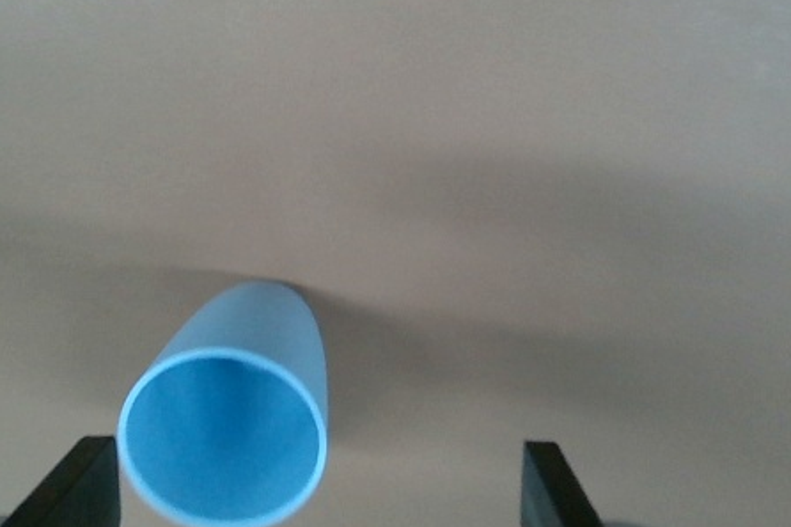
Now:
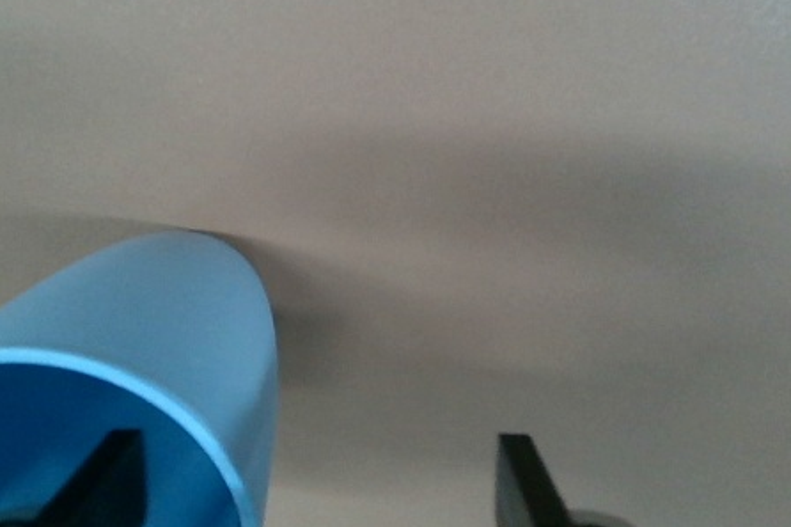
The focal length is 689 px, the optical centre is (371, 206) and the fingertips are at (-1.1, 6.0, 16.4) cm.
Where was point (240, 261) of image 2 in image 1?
[304, 305]
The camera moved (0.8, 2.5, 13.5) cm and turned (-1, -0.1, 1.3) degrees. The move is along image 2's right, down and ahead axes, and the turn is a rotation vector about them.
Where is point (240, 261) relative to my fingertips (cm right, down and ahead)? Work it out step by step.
Match in image 1: (304, 305)
Lens distortion: small
Corrected for the turn = (304, 305) rotated by (1, 0.1, -1.3) degrees = (307, 294)
Disparity in x = 307 - 240 = 67 px
Pixels from centre = 307 - 371 = -64 px
Depth = (focal length · move right - pixels from centre · move ahead) / disparity = (689 · 0.8 - (-64) · 13.5) / 67 = (551.2 - (-864)) / 67 = 1415.2 / 67 = 21.1 cm
Right of the camera = (x - centre x) · depth / focal length = (240 - 371) · 21.1 / 689 = -4.0 cm
Down from the camera = (y - centre y) · depth / focal length = (261 - 206) · 21.1 / 689 = 1.7 cm
From the fingertips = (right, down, depth) - fingertips = (-4.0, 1.7, 21.1) - (-1.1, 6.0, 16.4) = (-2.9, -4.3, 4.7) cm
Between the fingers? no
